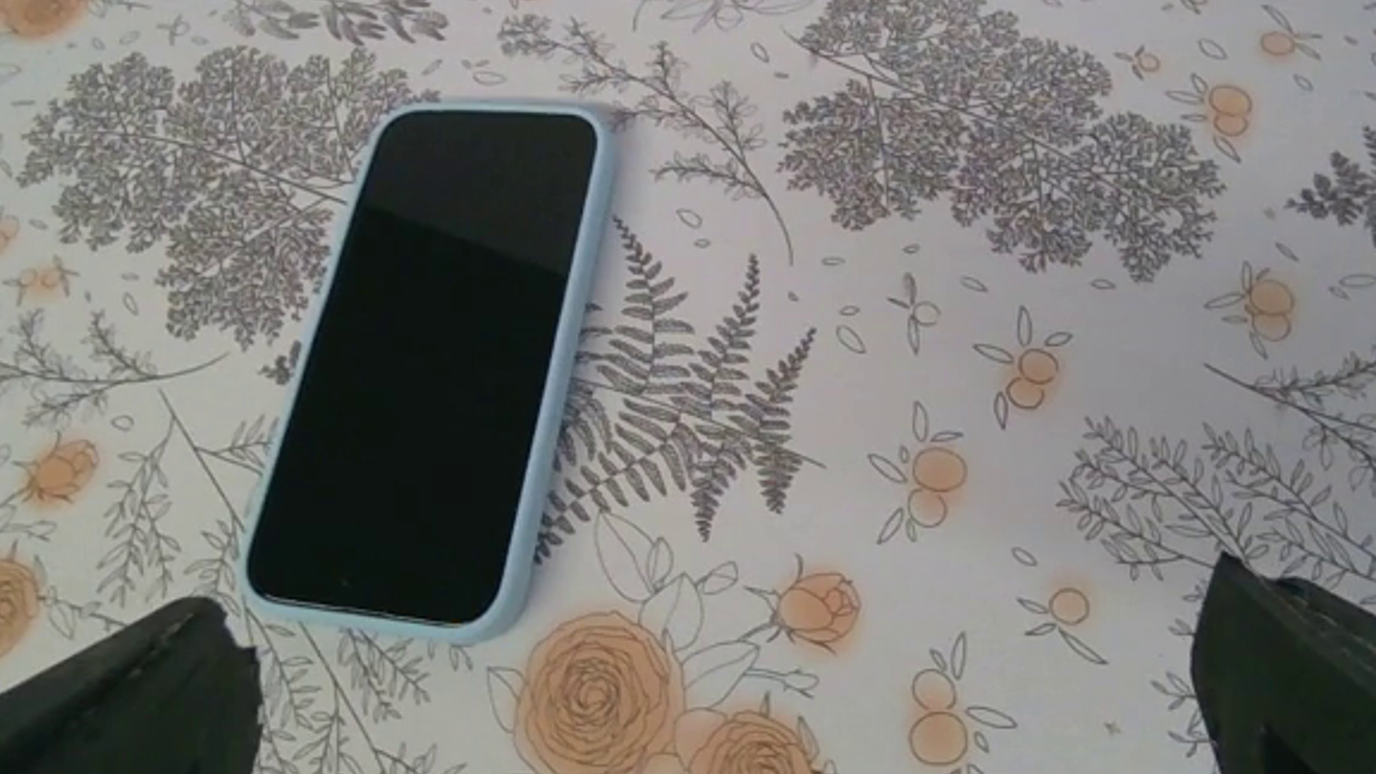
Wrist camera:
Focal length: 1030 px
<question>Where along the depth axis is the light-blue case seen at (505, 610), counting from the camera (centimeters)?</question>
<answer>Approximately 24.5 cm.</answer>
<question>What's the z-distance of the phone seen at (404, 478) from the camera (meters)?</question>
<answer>I'd say 0.261 m.</answer>
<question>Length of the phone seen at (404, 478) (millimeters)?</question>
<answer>Looks like 148 mm.</answer>
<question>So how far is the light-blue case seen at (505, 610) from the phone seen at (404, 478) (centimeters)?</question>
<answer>It comes to 4.3 cm.</answer>
